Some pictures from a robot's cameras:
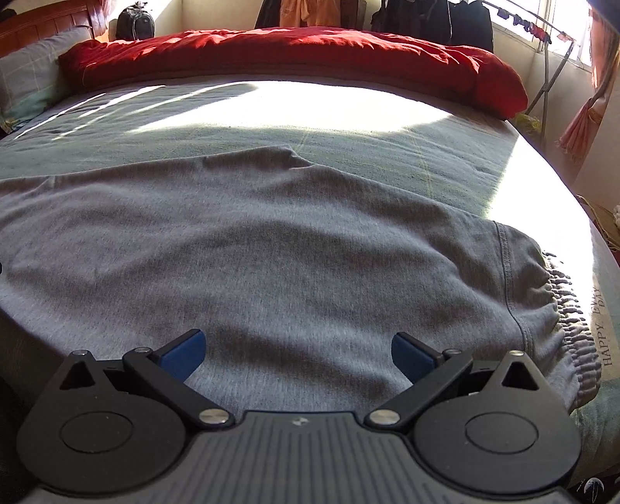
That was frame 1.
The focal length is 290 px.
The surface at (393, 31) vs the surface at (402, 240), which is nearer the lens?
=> surface at (402, 240)
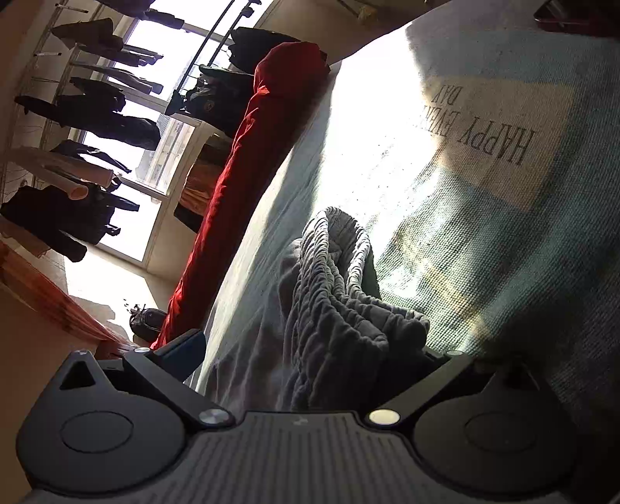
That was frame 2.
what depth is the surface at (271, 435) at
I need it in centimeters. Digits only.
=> 5.0
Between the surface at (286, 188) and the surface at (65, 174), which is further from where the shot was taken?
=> surface at (65, 174)
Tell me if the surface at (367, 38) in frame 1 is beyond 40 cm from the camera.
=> Yes.
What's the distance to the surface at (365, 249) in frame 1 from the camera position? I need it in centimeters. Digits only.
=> 20.4
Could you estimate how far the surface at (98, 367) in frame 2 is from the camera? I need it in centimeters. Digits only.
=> 6.6
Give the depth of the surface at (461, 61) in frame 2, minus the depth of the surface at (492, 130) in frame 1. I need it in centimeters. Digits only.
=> -39.7
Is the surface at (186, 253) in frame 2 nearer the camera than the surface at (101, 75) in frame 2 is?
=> No.
